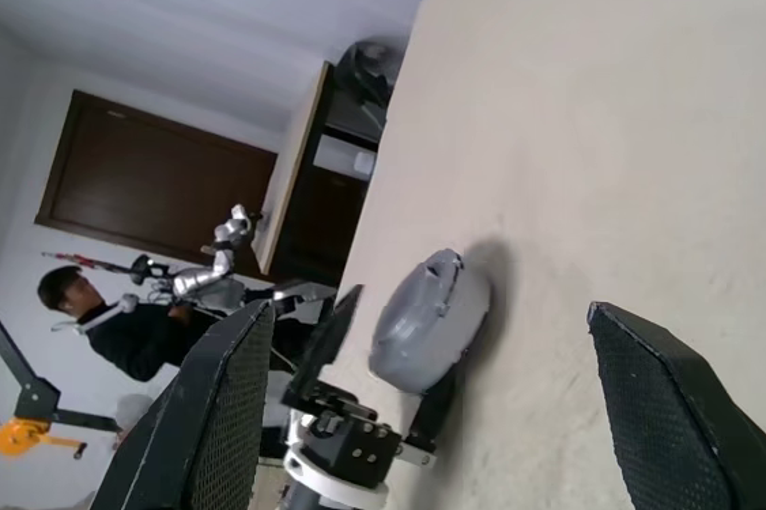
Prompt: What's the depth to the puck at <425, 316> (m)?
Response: approx. 0.32 m

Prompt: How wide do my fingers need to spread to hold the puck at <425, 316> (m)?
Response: approx. 0.09 m

